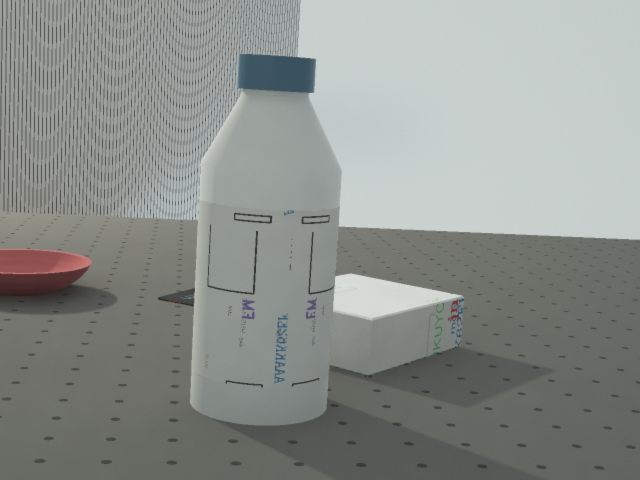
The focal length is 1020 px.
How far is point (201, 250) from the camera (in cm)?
39.2
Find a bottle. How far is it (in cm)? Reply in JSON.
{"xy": [266, 253], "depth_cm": 37.7}
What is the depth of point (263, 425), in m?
0.39
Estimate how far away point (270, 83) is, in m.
0.38
